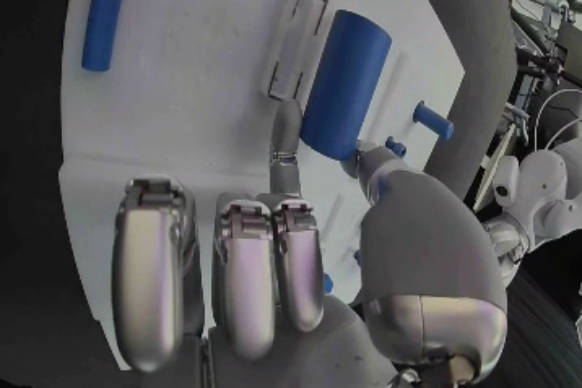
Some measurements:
I'm curious how wide the cylinder is. Give it in centimetres.
Answer: 3.1
